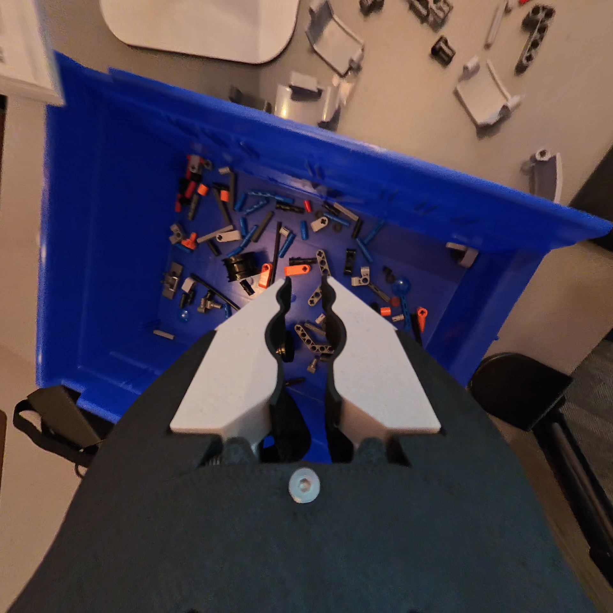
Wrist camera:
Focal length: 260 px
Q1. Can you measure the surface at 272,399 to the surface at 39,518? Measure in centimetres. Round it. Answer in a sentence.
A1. Between the surface at 272,399 and the surface at 39,518, the distance is 69 centimetres.

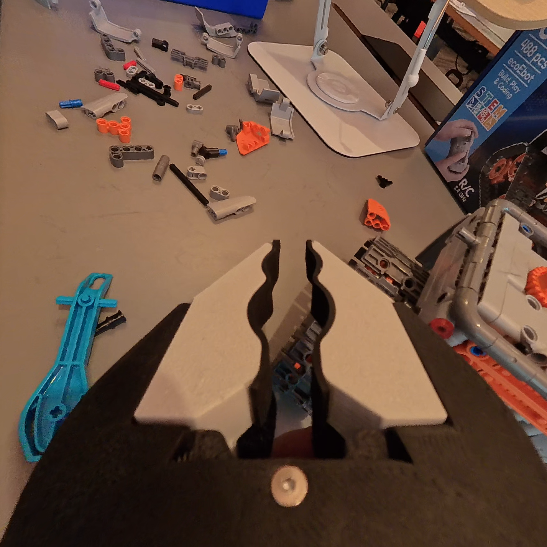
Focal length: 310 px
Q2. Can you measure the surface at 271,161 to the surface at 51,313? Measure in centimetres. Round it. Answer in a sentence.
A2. Between the surface at 271,161 and the surface at 51,313, the distance is 22 centimetres.

